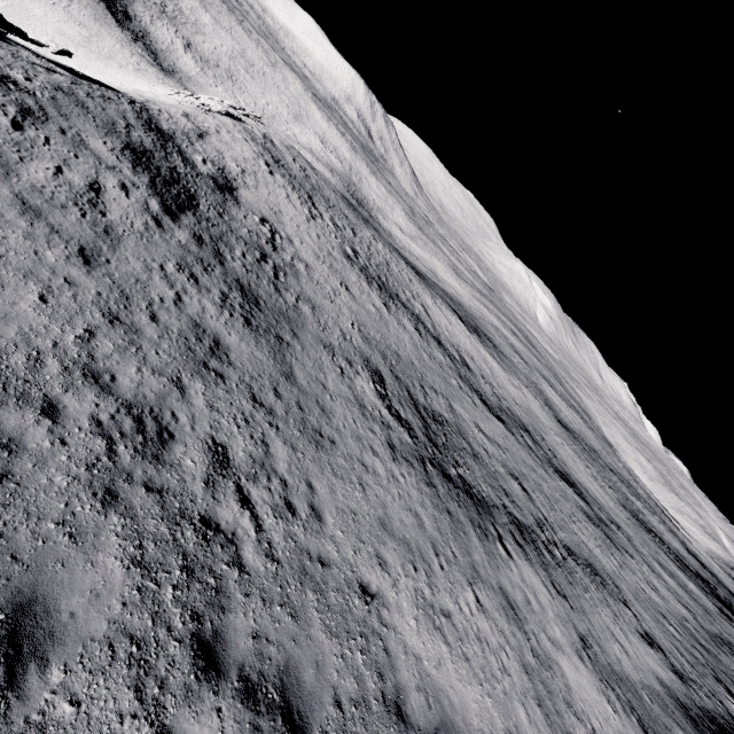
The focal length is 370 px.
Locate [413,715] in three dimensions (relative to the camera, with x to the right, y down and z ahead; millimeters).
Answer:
(950, 7121, 7508)

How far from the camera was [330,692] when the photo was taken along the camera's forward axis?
671 centimetres

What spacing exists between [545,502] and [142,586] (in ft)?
73.3

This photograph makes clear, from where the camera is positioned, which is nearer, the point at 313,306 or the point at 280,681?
the point at 280,681

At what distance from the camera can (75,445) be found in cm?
670

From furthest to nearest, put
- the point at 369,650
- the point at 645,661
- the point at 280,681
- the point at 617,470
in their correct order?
1. the point at 617,470
2. the point at 645,661
3. the point at 369,650
4. the point at 280,681

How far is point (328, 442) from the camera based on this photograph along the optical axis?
1193 cm

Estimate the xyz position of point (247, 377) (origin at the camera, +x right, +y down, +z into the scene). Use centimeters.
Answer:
(-371, 34, 1135)

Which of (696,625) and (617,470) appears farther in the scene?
(617,470)

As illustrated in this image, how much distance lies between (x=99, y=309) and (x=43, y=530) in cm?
564

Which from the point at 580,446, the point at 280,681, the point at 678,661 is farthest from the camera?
the point at 580,446

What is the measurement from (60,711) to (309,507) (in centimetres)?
548

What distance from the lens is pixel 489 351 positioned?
154 ft

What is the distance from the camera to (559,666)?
11961 mm

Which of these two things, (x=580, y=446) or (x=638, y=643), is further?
(x=580, y=446)

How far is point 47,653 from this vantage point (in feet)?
15.4

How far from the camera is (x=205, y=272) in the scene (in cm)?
1373

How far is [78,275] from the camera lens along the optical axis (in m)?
9.41

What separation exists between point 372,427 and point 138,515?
901 cm

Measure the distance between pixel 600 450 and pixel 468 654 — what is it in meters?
65.0

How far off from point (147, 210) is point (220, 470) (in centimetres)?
1082

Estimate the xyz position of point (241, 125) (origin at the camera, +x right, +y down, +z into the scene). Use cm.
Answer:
(-1132, -2177, 3309)

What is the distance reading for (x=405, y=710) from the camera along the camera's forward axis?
7457 millimetres
